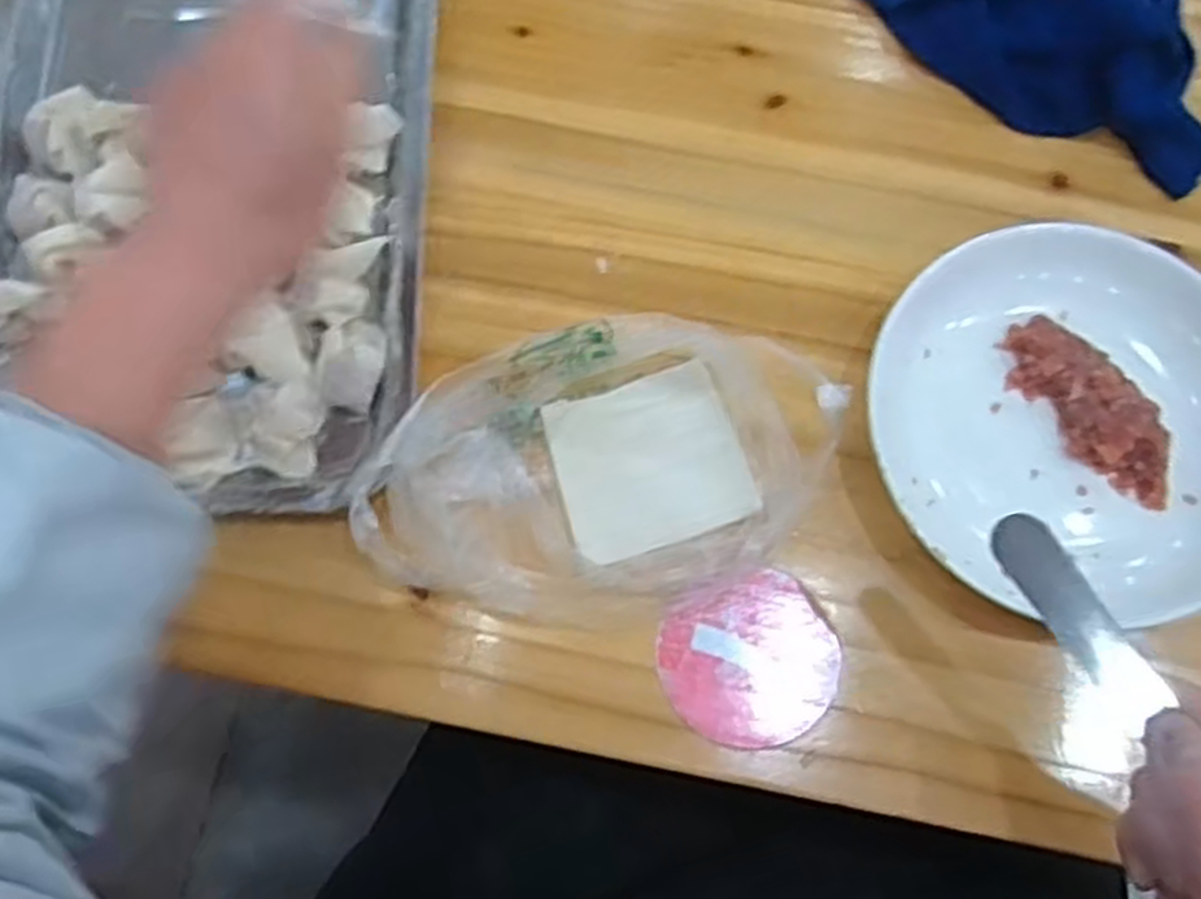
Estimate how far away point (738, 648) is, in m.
0.423
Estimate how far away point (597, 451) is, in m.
0.412
